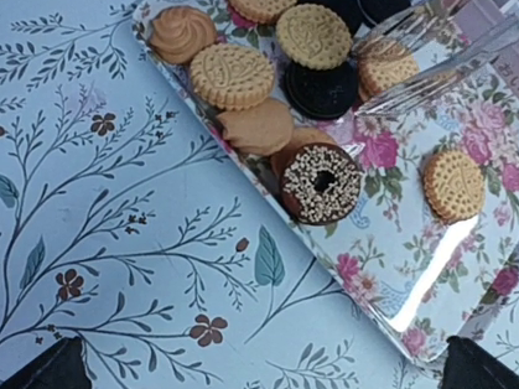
Prompt: Test item: indicate whether the golden cookie at 312,35 is located left or right of the gripper.
A. left
B. right
Response: B

Prompt: How much farther forward along the gripper's pointing direction is the flowered tray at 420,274 than the fingertips?
A. 2.6 cm
B. 5.7 cm
C. 12.4 cm
D. 1.2 cm
Response: C

Prompt: Could you work out how far sideways the hand must move to line up with the flowered tray?
A. right by 9.5 cm
B. left by 9.5 cm
Response: A

Prompt: Based on the wrist camera, what up or down move of the end effector aligns it with the golden cookie at 312,35?
A. up by 4.5 cm
B. down by 4.5 cm
Response: A

Prompt: If we only count the gripper's forward direction, how far is the golden cookie at 312,35 from the fingertips?
A. 40.3 cm
B. 19.5 cm
C. 173.0 cm
D. 83.5 cm
Response: B

